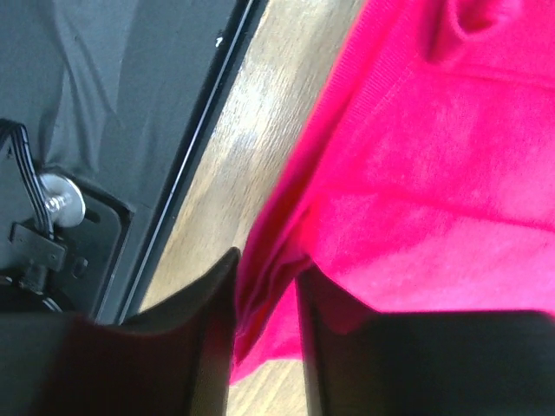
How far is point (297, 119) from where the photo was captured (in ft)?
0.491

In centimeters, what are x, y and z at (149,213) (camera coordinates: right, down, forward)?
(-6.9, 0.2, 18.0)

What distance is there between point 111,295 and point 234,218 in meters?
0.098

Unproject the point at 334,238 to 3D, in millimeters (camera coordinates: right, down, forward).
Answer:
(25, 14, 159)

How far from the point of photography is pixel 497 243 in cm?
15.3

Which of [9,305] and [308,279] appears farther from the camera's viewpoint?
[9,305]

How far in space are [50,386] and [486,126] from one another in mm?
157

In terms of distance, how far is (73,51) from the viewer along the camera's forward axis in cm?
15.4

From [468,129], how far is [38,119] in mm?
200

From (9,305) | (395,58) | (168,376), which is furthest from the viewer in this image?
(9,305)

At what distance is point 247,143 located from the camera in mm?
157

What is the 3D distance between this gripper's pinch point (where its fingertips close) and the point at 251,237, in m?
0.015

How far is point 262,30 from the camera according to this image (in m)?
0.140

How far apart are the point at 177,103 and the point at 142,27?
3.4cm

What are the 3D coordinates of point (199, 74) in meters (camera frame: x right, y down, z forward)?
(-0.036, -0.060, 0.150)

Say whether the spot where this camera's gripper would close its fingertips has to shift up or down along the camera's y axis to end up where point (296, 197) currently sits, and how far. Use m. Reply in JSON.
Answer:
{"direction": "up", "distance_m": 0.025}

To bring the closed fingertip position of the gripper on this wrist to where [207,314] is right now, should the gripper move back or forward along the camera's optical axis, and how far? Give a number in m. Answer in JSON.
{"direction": "back", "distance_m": 0.069}

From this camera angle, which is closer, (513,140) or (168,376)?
(168,376)

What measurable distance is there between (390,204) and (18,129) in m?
0.183

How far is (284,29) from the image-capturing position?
13.8 cm

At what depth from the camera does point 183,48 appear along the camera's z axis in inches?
5.80

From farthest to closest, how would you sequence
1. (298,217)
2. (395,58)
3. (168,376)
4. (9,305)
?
(9,305) > (298,217) > (395,58) > (168,376)

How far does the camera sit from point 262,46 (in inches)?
5.58

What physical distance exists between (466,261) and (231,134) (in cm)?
12.4

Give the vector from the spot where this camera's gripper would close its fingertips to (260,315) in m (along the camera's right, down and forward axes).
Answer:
(-0.004, 0.033, 0.021)

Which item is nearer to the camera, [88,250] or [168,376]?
[168,376]

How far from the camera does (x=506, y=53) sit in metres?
0.126
